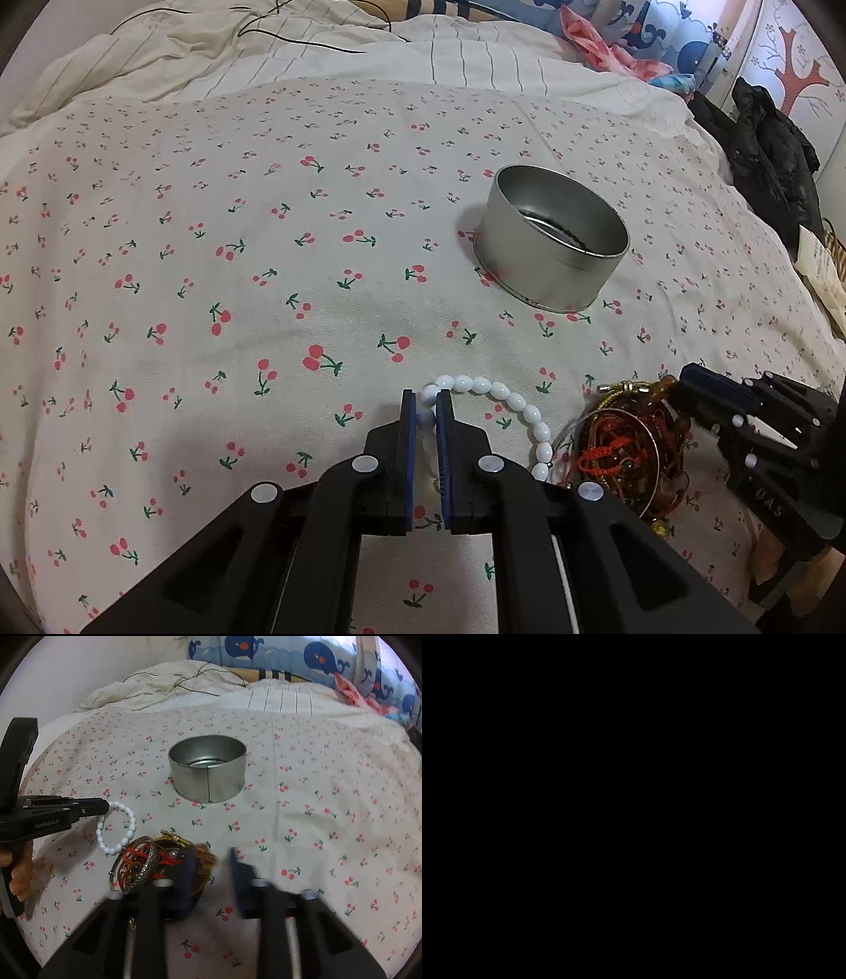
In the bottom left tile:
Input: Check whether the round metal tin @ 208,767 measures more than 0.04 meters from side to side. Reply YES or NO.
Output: YES
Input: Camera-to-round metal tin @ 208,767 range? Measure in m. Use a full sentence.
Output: Seen from the camera, the round metal tin @ 208,767 lies at a depth of 0.159 meters.
